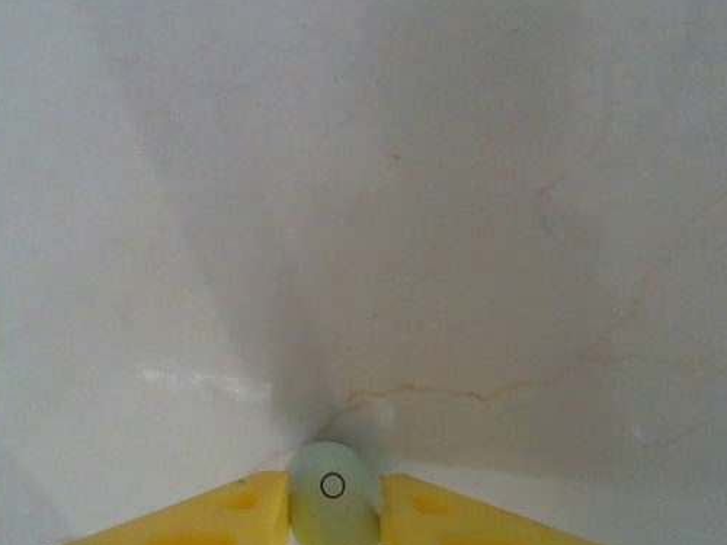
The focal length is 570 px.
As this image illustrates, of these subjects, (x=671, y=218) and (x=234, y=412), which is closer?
(x=671, y=218)

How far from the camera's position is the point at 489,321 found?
0.090m

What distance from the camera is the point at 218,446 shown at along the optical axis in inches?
4.15

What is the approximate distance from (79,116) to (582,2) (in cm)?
7.4

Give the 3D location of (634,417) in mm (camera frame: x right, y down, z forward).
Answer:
(43, 23, 91)

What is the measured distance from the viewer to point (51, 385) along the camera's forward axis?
4.20 inches

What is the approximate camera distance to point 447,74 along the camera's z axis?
79 millimetres

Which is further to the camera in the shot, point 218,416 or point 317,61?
point 218,416

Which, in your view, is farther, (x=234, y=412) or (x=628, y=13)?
(x=234, y=412)

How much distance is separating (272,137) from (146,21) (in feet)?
0.080

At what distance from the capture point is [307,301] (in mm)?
93

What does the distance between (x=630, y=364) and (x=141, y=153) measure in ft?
0.270

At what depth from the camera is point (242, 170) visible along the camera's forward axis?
8.7 centimetres

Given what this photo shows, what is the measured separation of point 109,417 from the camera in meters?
0.107

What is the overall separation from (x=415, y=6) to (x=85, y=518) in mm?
119

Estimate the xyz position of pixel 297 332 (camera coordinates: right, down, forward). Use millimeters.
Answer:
(-11, 10, 95)

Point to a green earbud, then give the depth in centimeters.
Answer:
(333, 515), 9.0 centimeters

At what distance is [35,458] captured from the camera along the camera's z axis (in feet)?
0.374
